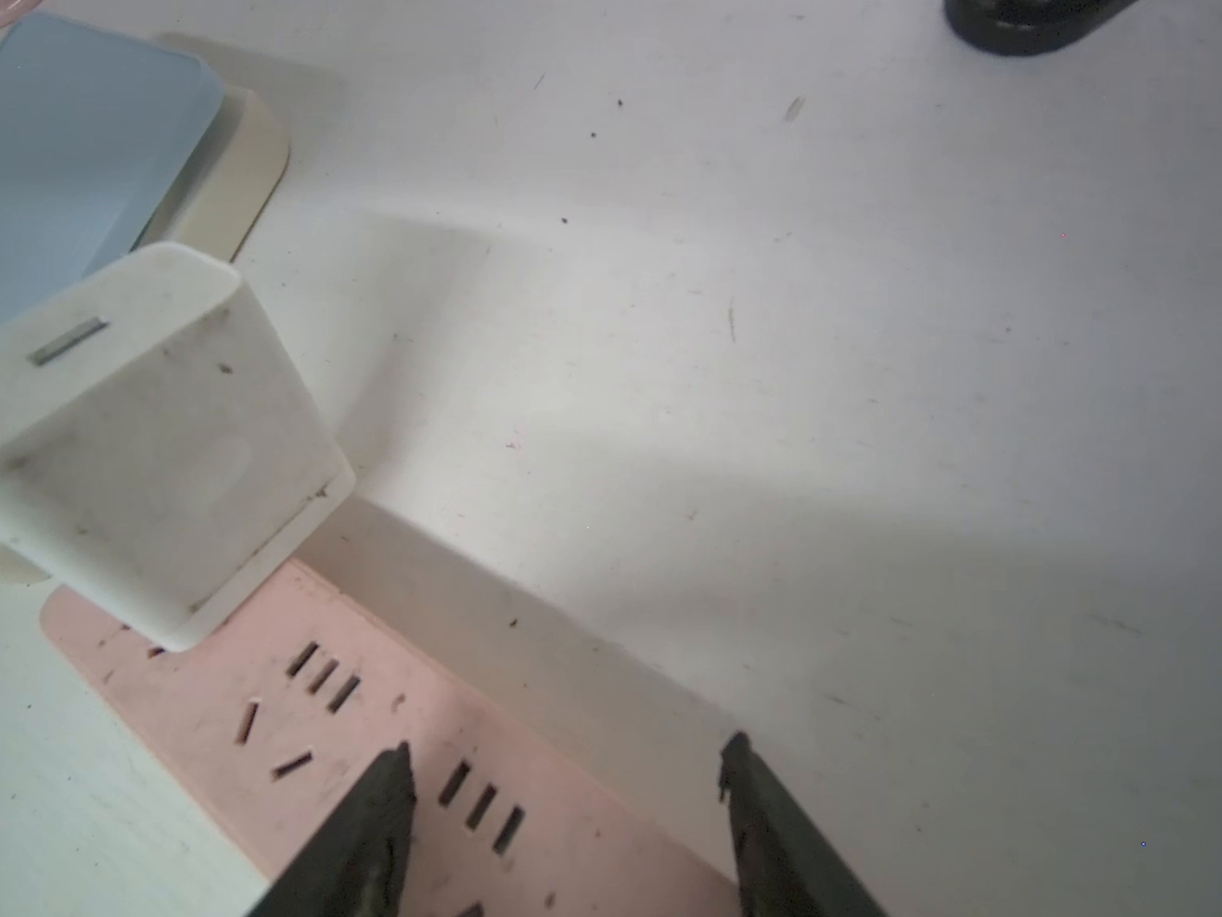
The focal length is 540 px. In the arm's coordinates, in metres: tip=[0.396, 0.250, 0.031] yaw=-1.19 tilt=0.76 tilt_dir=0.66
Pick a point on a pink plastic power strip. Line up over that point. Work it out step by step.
Pink plastic power strip: at (371, 718)
Spot straight below the gripper: (565, 786)
Error right in the image ≈ -0.038 m
Error up in the image ≈ 0.009 m
Image right, in the arm's axes = (cos(yaw), sin(yaw)) = (cos(-1.19), sin(-1.19)) = (0.372, -0.928)
Image up, in the arm's axes = (-sin(yaw), cos(yaw)) = (0.928, 0.372)
Move = error right · image right + error up · image up = -0.038 · (0.372, -0.928) + 0.009 · (0.928, 0.372) = (-0.006, 0.039) m
New position = tip + move = (0.396, 0.250) + (-0.006, 0.039) = (0.390, 0.289) m
Length of the move = √((-0.006)² + 0.039²) = 0.039 m
Already lined up (within 0.02 m)? 0.039 ≥ 0.02, so no
